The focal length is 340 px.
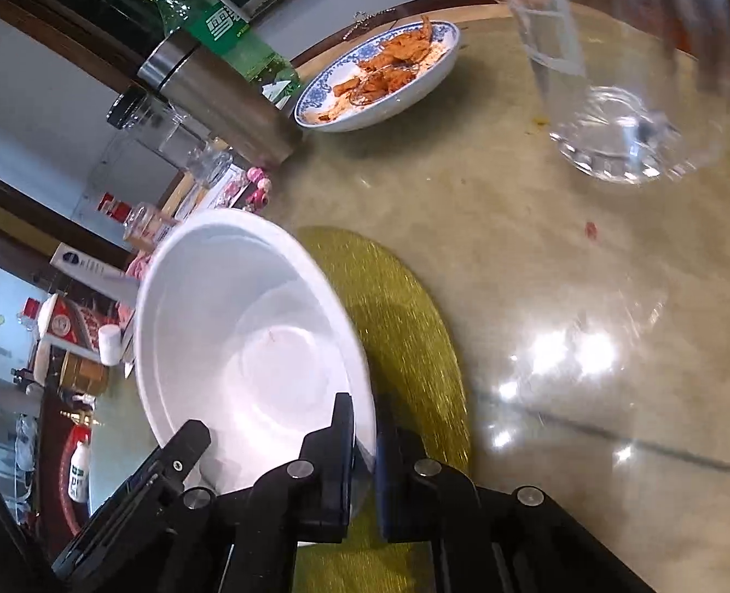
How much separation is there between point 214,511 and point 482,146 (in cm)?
25.9

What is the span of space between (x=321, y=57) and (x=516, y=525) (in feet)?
2.262

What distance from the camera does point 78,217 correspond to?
4.538 feet

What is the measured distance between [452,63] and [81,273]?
38.6 cm

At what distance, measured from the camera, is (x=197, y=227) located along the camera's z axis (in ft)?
0.454

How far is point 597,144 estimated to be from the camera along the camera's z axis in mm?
127

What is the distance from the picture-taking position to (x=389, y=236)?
9.23 inches

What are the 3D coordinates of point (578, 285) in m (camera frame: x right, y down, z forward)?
(0.112, -0.007, 0.152)

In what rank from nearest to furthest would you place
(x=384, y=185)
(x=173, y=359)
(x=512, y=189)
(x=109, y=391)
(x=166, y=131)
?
1. (x=173, y=359)
2. (x=512, y=189)
3. (x=384, y=185)
4. (x=166, y=131)
5. (x=109, y=391)

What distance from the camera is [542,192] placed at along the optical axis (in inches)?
7.19

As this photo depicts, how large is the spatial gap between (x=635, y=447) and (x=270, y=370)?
0.187 metres

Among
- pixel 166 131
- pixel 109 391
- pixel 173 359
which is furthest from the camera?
pixel 109 391

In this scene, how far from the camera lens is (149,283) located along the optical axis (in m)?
0.152

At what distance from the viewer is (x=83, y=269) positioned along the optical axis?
24.8 centimetres

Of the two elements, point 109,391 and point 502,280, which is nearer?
point 502,280

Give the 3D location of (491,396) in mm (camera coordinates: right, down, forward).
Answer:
(64, 50, 156)

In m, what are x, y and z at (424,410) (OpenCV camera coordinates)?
(0.029, 0.054, 0.153)

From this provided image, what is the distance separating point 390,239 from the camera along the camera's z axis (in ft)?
0.764

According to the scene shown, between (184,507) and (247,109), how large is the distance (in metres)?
0.337

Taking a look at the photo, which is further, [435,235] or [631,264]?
[435,235]

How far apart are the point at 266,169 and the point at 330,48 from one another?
38.4 cm

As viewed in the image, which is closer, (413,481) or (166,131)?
(413,481)

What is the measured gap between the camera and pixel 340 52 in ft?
1.555
